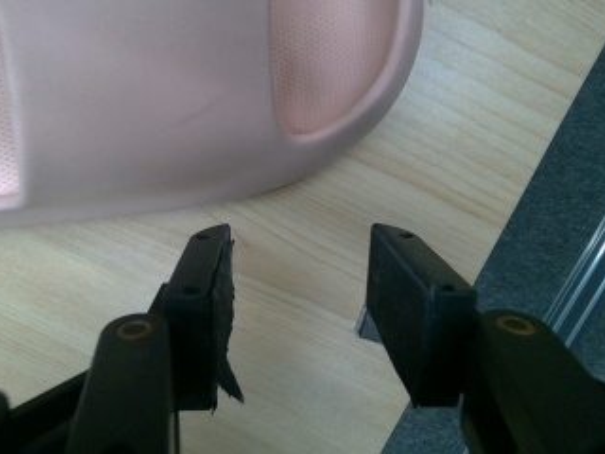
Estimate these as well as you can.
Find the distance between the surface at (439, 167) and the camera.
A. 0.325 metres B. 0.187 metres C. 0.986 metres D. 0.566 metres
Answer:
B
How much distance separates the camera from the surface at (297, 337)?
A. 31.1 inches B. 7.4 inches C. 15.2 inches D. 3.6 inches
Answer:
B
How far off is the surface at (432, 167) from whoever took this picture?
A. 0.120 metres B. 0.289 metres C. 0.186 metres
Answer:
C
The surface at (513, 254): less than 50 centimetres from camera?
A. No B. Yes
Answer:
A
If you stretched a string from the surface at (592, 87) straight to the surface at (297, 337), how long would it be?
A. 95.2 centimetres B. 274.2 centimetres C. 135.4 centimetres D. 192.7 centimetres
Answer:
A
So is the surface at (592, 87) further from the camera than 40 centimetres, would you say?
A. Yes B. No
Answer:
A
